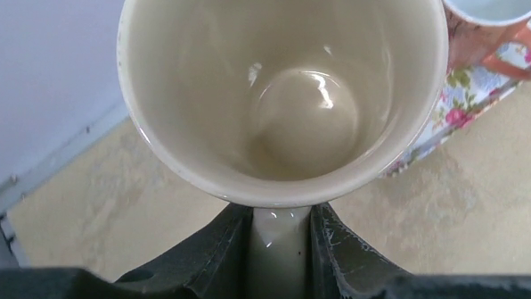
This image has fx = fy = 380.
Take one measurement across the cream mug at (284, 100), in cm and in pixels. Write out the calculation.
True size ≈ 8.6 cm
Opposite edges: (125, 3), (389, 164)
Size in the image = sqrt((389 - 125)^2 + (164 - 3)^2) = 309 px
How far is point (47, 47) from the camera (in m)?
0.336
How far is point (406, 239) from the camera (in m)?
0.342
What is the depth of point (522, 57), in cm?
33.8
